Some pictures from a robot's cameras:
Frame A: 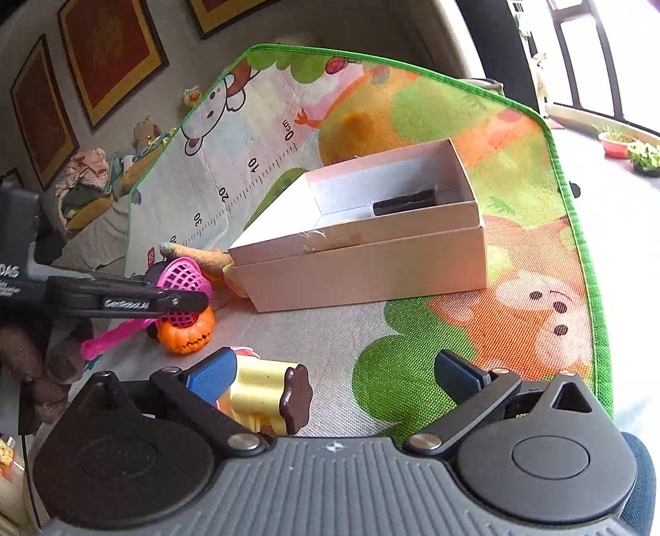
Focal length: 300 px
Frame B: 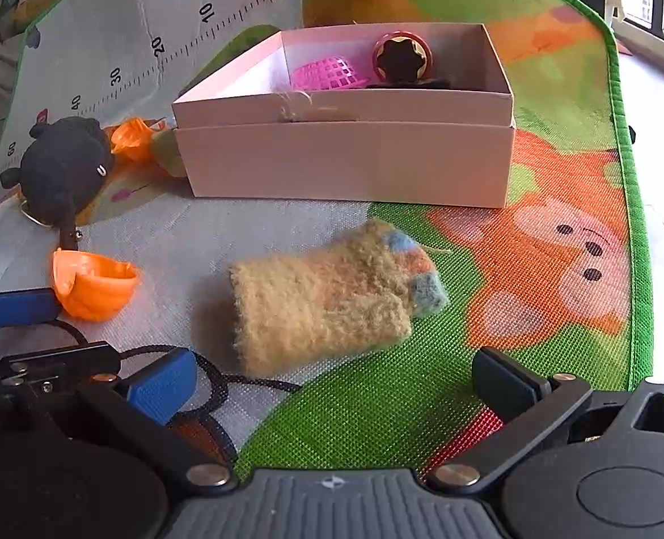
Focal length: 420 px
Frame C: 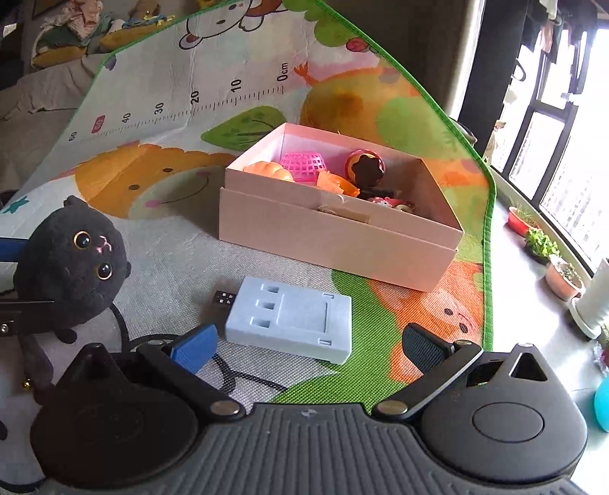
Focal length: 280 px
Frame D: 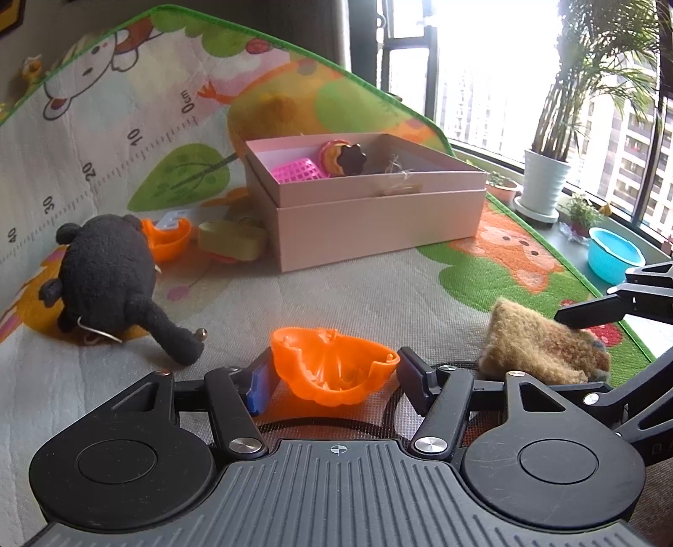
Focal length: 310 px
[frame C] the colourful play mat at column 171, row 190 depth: 29.1 cm.
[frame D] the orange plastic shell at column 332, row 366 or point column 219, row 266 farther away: Point column 219, row 266.
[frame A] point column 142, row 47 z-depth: 98.2 cm.
